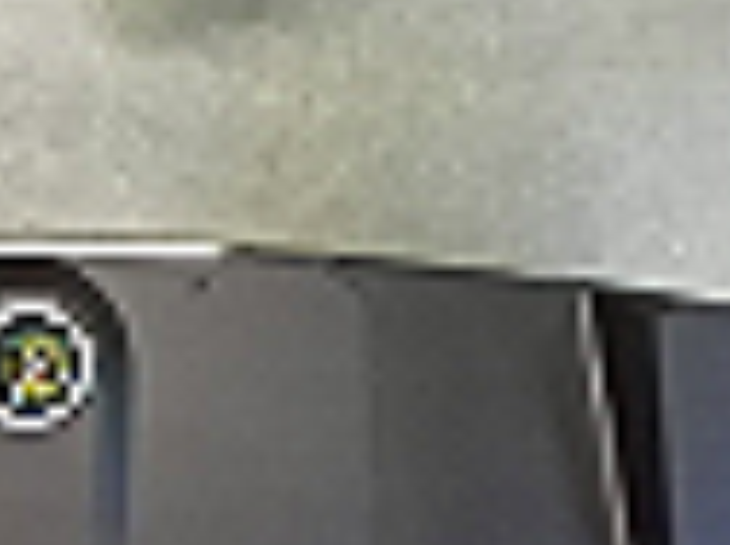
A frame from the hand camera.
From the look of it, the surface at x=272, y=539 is 49.5 cm from the camera.
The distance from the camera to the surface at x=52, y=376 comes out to 44.7 cm.
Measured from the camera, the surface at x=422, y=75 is 92.4 cm away.
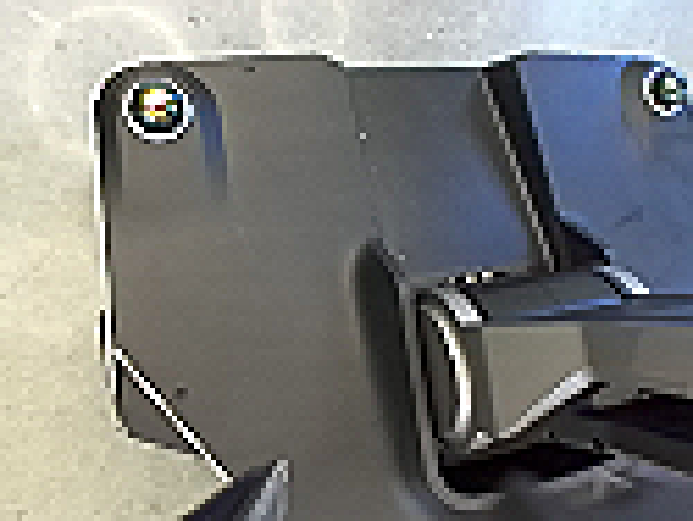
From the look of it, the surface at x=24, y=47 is 69.5 cm from the camera.
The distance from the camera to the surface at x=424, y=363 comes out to 39.0 cm.
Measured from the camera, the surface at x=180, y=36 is 74.6 cm away.
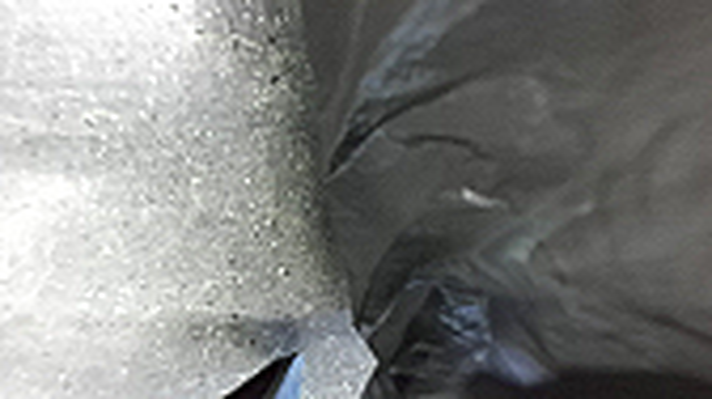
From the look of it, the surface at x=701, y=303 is 11.6 cm from the camera.
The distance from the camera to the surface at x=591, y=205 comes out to 11.4 cm.
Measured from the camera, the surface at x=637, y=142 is 11.2 cm away.
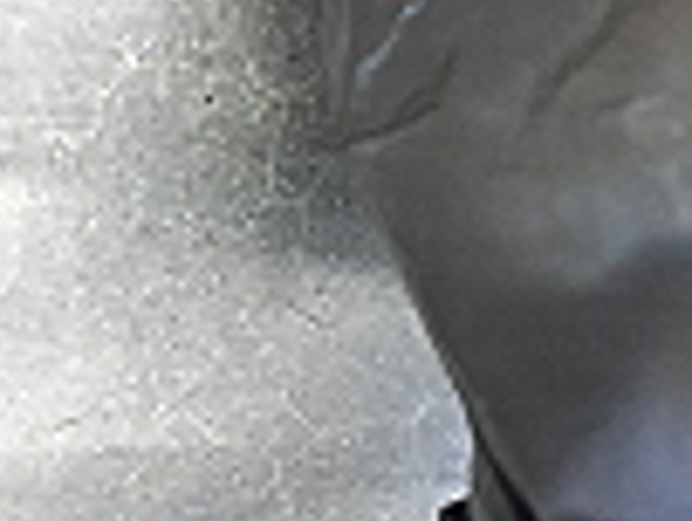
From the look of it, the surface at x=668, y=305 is 10.2 cm from the camera.
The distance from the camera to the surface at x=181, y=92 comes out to 21.5 cm.
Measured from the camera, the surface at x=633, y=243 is 10.7 cm away.
